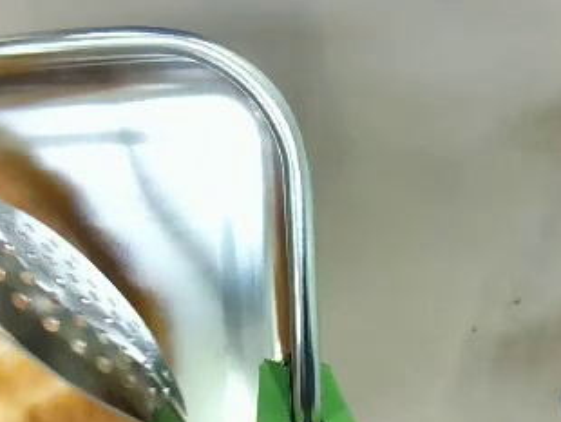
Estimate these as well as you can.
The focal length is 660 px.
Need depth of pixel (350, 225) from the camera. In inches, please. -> 12.4 in
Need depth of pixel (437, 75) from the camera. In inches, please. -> 11.7 in
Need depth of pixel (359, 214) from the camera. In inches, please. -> 12.4 in
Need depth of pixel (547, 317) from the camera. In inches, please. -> 12.6 in
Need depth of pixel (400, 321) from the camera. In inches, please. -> 12.8 in
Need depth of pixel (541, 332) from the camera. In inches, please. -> 12.7 in
